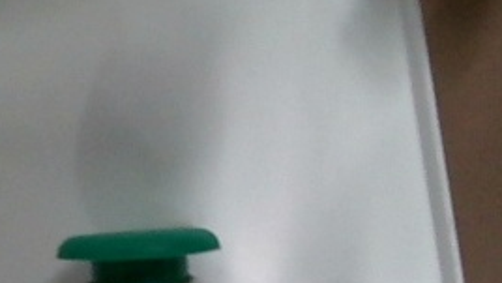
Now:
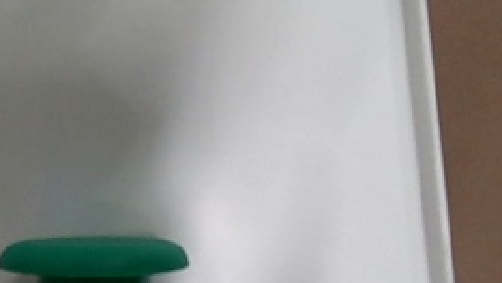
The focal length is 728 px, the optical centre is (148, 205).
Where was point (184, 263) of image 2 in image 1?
[216, 246]
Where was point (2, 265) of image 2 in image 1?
[60, 255]
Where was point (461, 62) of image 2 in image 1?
[455, 66]
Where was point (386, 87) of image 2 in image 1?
[387, 90]
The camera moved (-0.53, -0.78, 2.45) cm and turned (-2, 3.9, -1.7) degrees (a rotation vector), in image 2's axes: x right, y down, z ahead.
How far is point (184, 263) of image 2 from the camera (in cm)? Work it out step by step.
In image 1: (216, 246)
Lens distortion: small
With the camera's turn undone = (216, 246) rotated by (2, -3.9, 1.7) degrees = (165, 222)
Shift in y = 222 - 263 = -41 px
Pixels from centre = 222 - 205 = 17 px
Depth = (focal length * move down - pixels from centre * move ahead) / shift = (728 * (-0.78) - 17 * 2.45) / (-41) = (-567.84 - 41.65) / (-41) = -609.49 / (-41) = 14.9 cm
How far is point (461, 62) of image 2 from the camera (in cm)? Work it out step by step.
In image 1: (455, 66)
Lens distortion: small
With the camera's turn undone = (455, 66) rotated by (2, -3.9, 1.7) degrees = (404, 52)
Shift in x = 404 - 461 = -57 px
Pixels from centre = 404 - 148 = 256 px
Depth = (focal length * move right - pixels from centre * move ahead) / shift = (728 * (-0.53) - 256 * 2.45) / (-57) = (-385.84 - 627.2) / (-57) = -1013.04 / (-57) = 17.8 cm
